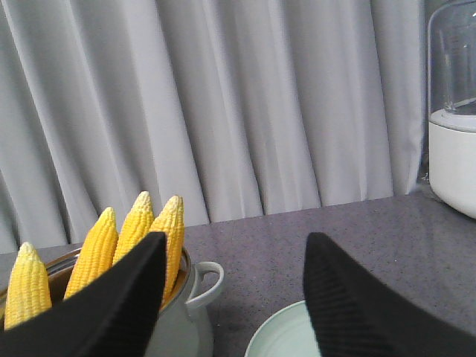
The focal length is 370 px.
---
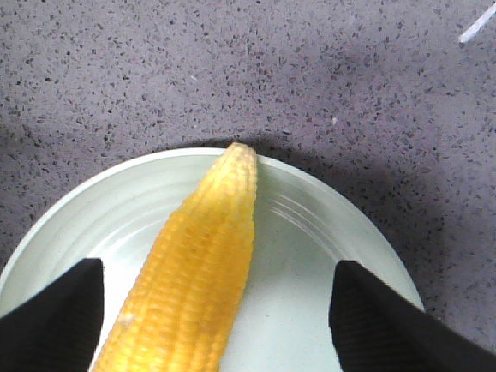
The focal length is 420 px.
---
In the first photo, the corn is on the left.
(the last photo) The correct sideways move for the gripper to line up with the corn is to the left.
